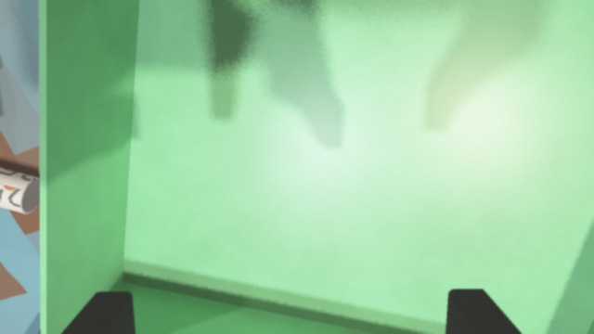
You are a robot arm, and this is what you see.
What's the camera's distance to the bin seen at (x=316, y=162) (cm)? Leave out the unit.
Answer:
22.1
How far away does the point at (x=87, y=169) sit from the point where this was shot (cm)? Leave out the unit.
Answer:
18.7
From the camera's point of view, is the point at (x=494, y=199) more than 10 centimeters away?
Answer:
Yes.
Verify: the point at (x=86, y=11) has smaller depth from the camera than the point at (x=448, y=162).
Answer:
Yes.
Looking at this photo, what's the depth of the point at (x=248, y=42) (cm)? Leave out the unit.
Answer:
20.6
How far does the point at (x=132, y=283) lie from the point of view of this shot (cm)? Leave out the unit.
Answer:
25.1
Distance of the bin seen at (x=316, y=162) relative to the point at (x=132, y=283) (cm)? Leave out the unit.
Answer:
11.9
